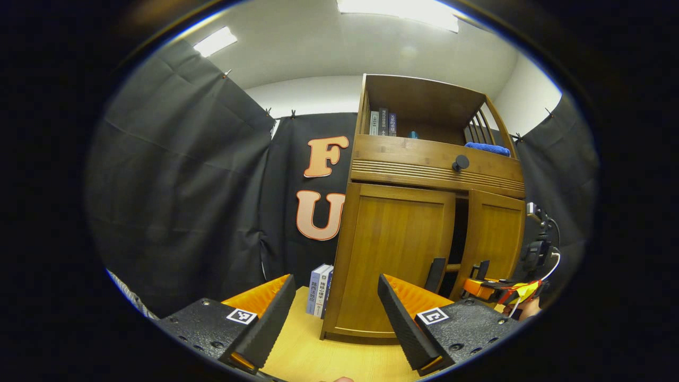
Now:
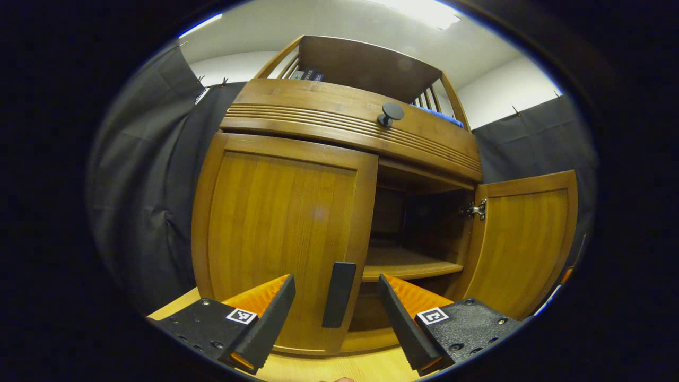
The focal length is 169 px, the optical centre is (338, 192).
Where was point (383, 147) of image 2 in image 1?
[458, 187]
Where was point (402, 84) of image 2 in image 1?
[457, 113]
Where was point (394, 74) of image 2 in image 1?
[448, 101]
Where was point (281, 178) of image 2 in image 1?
[401, 212]
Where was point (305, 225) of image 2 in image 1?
[415, 239]
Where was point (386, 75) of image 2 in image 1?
[442, 103]
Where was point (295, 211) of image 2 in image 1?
[410, 232]
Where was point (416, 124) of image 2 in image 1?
[476, 164]
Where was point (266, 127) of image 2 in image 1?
[385, 179]
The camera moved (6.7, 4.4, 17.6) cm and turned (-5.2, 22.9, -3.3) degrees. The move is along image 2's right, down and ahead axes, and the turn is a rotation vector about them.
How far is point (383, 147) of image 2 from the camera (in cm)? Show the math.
Match in image 1: (458, 187)
Lens distortion: too large to triangulate
Estimated depth ≈ 25.9 cm
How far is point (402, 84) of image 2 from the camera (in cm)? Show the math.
Match in image 1: (457, 113)
Lens distortion: too large to triangulate
Estimated depth ≈ 59.5 cm
